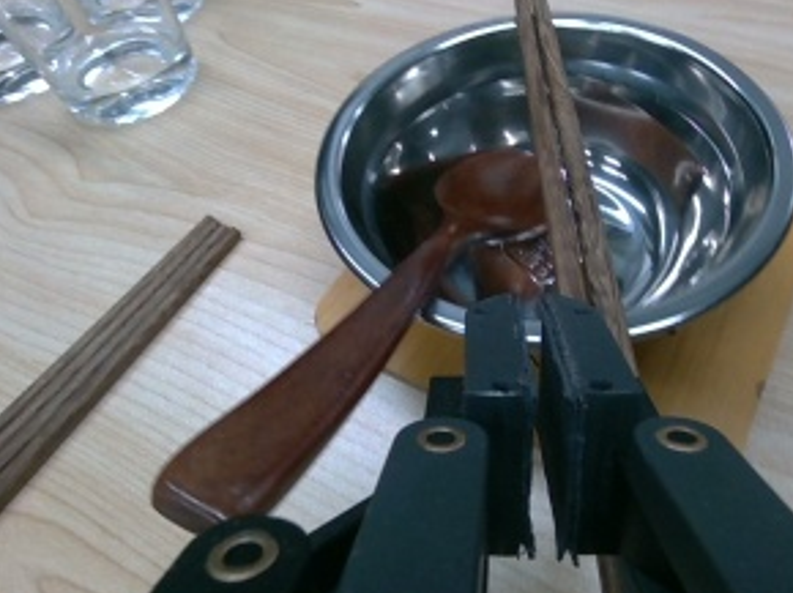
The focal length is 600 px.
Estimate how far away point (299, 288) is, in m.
0.213
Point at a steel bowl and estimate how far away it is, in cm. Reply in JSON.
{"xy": [720, 102], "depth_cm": 18.5}
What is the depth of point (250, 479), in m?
0.084
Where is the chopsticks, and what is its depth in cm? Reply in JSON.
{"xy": [564, 154], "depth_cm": 15.9}
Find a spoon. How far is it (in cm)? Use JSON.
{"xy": [351, 348], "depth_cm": 11.5}
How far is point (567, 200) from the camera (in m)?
0.143
